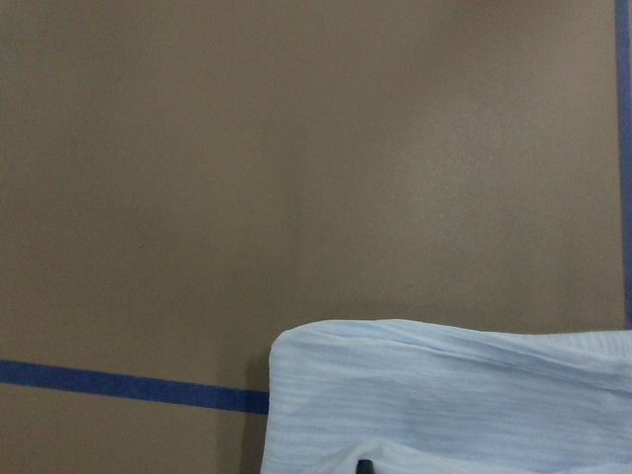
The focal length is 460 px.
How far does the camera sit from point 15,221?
8.55 inches

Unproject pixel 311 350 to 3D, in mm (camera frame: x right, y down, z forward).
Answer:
(-2, 51, 213)

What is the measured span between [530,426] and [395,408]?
0.069 metres

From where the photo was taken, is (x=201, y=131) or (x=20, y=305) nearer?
(x=20, y=305)

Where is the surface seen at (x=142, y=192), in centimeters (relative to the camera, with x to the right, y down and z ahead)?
(-8.6, -2.4, 22.8)

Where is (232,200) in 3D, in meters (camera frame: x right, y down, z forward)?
(-0.043, -0.020, 0.233)

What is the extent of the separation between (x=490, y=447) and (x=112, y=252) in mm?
202

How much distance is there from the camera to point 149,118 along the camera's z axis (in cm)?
23.6

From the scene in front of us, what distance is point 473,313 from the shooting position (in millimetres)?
236

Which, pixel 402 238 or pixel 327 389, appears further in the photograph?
pixel 402 238

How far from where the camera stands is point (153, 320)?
0.707ft

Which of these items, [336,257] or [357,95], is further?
[357,95]

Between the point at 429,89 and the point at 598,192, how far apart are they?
0.113 m

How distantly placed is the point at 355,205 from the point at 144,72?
5.16 inches

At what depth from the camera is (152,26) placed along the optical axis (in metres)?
0.248

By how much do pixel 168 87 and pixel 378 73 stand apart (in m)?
0.115

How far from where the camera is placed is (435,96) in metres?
0.261

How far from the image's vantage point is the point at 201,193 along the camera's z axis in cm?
23.2

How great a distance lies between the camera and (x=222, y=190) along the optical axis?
233 mm

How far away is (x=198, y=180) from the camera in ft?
0.764

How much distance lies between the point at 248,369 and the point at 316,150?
117mm
